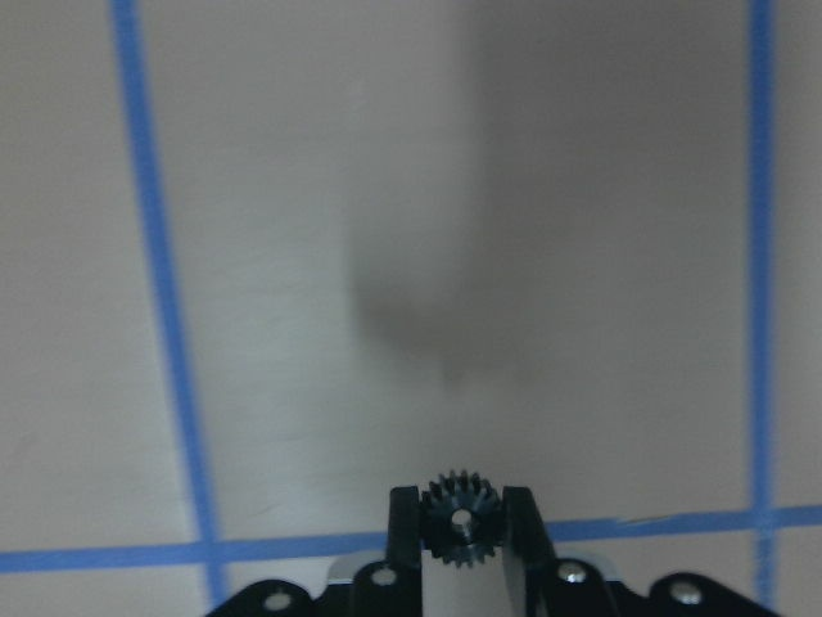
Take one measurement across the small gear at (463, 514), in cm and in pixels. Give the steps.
Physical size ≈ 2.3 cm
Endpoints: (463, 471), (463, 563)
Size in pixels = 563 - 471 = 92 px
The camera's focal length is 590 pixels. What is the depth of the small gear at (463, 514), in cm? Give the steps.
Distance = focal length * physical size / size in pixels = 590 * 2.3 / 92 = 14.8 cm
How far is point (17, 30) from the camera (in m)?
0.213
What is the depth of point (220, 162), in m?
0.223
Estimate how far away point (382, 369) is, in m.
0.239
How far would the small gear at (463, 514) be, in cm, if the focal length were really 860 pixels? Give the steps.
Distance = focal length * physical size / size in pixels = 860 * 2.3 / 92 = 21.5 cm
